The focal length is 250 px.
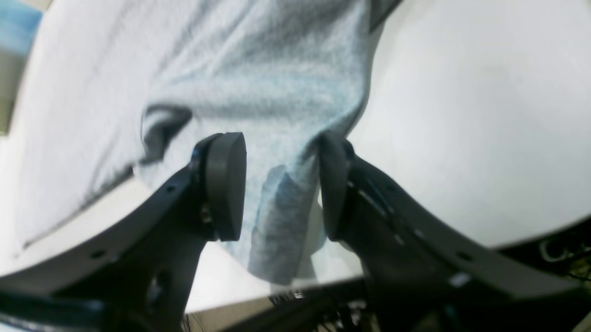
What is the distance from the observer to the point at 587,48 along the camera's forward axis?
88 millimetres
